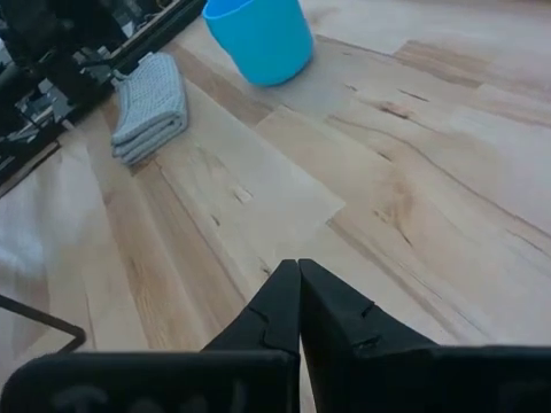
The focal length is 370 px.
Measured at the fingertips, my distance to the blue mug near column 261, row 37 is 29.3 centimeters.
